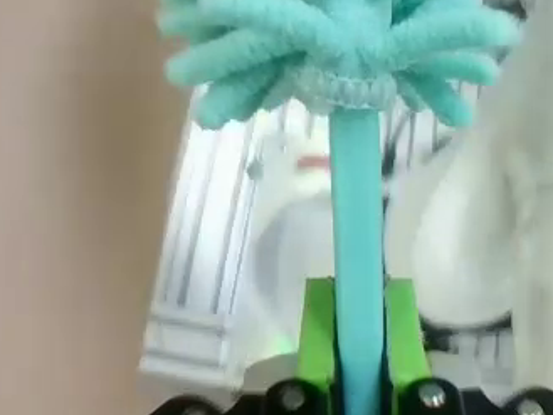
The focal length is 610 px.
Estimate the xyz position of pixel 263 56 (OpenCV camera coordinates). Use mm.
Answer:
(-3, -26, 102)

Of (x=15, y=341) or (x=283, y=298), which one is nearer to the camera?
(x=15, y=341)

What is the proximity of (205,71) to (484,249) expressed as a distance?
0.266 m

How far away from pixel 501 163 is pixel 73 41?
0.282 meters

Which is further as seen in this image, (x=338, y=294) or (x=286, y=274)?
(x=286, y=274)

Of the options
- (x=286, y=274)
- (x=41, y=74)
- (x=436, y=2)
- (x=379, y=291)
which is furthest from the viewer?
(x=286, y=274)

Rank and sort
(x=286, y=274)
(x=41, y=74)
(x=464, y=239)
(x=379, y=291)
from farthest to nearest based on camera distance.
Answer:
(x=286, y=274) > (x=41, y=74) > (x=464, y=239) > (x=379, y=291)

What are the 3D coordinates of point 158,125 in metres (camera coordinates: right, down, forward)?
(-0.079, -0.054, 0.400)

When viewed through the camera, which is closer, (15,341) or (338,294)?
(338,294)

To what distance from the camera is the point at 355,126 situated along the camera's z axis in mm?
114

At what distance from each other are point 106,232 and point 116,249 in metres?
0.012

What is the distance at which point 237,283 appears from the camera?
55.5cm

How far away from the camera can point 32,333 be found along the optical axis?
35.0 cm

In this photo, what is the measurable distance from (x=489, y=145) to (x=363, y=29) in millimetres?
238

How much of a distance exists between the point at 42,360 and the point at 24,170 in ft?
0.383

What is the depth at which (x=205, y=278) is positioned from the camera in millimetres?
547

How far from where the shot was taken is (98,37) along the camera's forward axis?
0.391 metres

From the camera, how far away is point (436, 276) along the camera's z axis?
1.138 feet

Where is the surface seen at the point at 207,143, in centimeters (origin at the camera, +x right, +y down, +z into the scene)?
(-6.5, -5.9, 56.8)

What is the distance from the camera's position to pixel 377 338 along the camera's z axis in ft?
0.406

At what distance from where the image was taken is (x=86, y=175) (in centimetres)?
37.7

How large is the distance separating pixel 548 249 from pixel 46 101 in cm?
30.9

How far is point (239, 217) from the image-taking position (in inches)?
22.14
